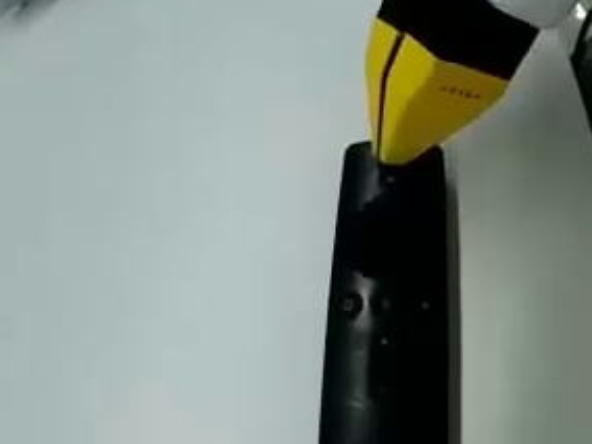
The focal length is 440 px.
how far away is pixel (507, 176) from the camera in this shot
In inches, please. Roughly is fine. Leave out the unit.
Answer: 6
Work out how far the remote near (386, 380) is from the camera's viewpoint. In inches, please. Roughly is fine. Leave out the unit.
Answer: 4
